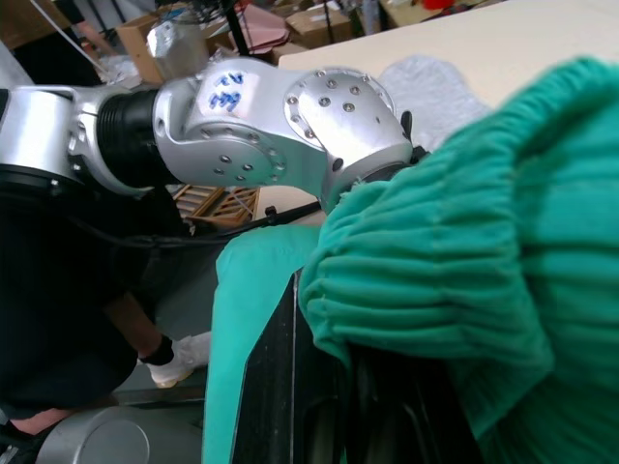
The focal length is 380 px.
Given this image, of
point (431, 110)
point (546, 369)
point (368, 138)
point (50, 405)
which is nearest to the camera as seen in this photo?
point (546, 369)

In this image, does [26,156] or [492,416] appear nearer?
[492,416]

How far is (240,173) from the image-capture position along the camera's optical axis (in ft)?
0.677

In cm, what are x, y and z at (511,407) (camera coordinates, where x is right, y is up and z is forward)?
(3.5, -3.0, 6.5)

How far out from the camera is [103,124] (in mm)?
210

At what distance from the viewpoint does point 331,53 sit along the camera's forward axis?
0.524 metres

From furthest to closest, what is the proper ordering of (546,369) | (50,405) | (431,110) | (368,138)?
(50,405) → (431,110) → (368,138) → (546,369)

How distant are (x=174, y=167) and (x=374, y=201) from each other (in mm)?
167

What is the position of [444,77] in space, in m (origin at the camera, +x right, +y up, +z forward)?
(0.140, 0.157, 0.391)

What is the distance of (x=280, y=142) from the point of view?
0.184m

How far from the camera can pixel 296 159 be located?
191 millimetres

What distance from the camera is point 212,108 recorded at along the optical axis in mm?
188

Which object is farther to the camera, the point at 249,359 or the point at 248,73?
the point at 248,73

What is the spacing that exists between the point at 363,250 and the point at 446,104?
343 mm

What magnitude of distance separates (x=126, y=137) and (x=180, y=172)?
35 mm

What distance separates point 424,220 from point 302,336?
0.088 feet

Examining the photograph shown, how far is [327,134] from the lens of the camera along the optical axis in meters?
0.177

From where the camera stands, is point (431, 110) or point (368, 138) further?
point (431, 110)

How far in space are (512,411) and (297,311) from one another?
0.042 meters

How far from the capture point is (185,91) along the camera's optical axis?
0.663ft

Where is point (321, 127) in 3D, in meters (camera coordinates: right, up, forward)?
(0.006, 0.048, 0.178)

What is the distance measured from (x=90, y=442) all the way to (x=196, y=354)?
0.795 metres

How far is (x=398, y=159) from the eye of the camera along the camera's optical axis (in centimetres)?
17.6
